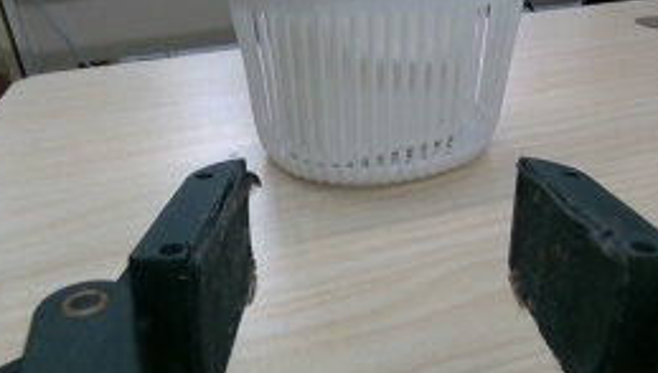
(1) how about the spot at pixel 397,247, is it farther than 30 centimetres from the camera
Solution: No.
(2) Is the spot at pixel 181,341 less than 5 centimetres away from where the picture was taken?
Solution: No.
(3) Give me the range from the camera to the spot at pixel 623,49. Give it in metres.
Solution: Its depth is about 0.435 metres.
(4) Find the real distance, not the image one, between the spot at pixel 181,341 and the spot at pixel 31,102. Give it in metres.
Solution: They're about 0.373 metres apart.
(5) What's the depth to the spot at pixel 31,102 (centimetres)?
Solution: Its depth is about 38.7 centimetres.
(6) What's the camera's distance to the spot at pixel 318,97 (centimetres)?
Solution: It's roughly 24.2 centimetres from the lens.
